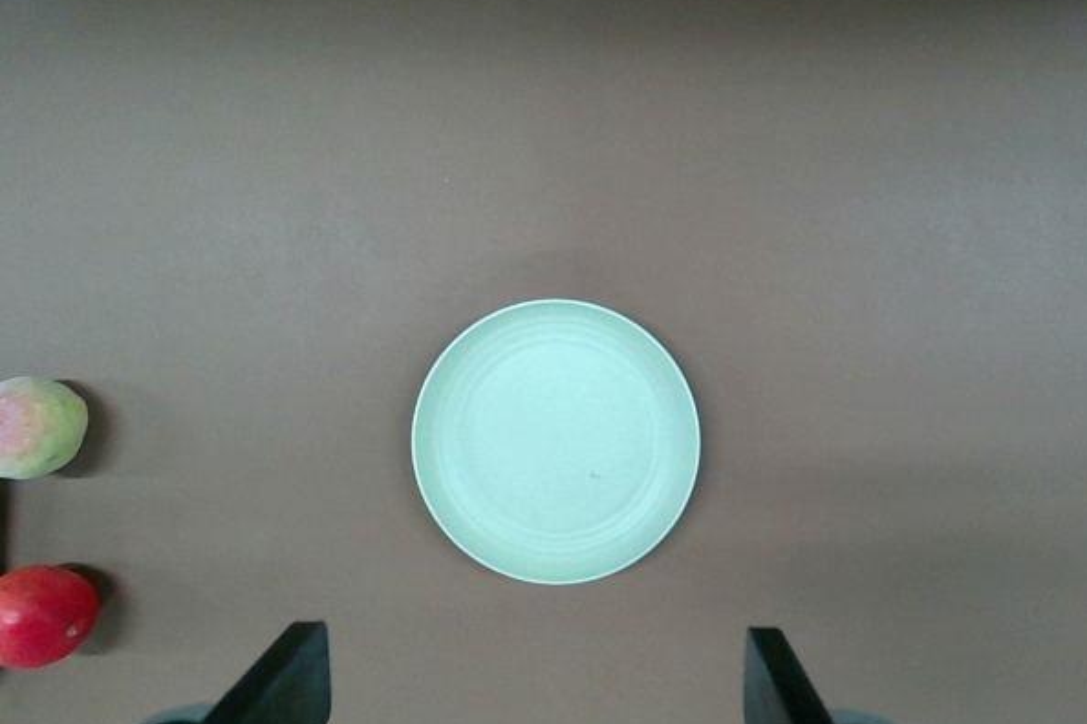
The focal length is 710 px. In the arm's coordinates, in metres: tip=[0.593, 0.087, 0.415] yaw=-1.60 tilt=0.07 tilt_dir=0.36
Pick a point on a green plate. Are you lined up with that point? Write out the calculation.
Green plate: at (555, 436)
Where the gripper would land: (586, 432)
Gap right in the picture: about -0.025 m
Gap up in the picture: about -0.003 m
Picture right, in the arm's axes = (cos(yaw), sin(yaw)) = (cos(-1.60), sin(-1.60)) = (-0.029, -1.000)
Picture up, in the arm's axes = (-sin(yaw), cos(yaw)) = (1.000, -0.029)
Move = gap right * picture right + gap up * picture up = -0.025 * (-0.029, -1.000) + (-0.003) * (1.000, -0.029) = (-0.002, 0.025) m
Target = tip + move = (0.593, 0.087) + (-0.002, 0.025) = (0.591, 0.112) m
Distance to move = sqrt((-0.002)^2 + 0.025^2) = 0.025 m
Lined up (within 0.02 m)? 0.025 >= 0.02, so no
